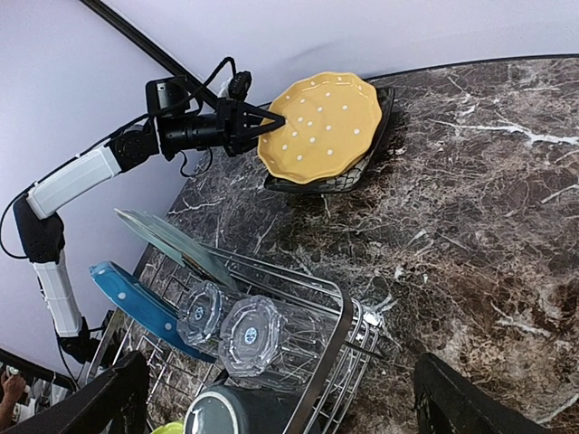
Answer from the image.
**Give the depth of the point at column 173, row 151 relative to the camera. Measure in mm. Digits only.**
484

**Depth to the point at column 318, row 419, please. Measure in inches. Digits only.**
10.0

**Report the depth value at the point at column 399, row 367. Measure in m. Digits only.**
0.238

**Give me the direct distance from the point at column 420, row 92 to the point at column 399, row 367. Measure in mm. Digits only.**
368

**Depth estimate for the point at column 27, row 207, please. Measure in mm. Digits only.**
406

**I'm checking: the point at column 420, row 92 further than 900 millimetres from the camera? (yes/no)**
no

